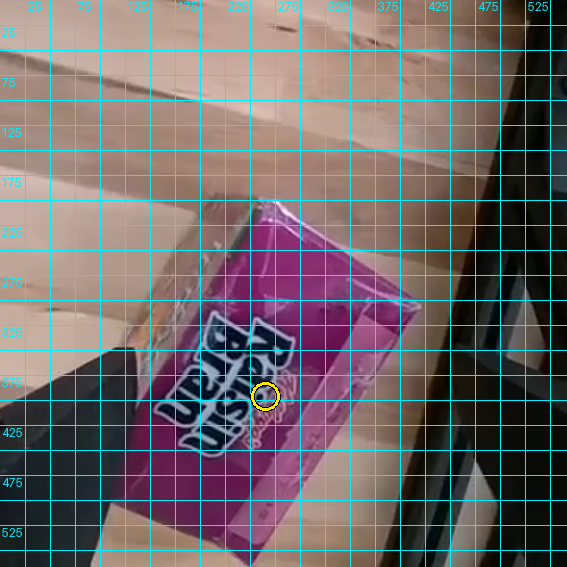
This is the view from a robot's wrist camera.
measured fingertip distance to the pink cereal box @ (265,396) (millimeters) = 11
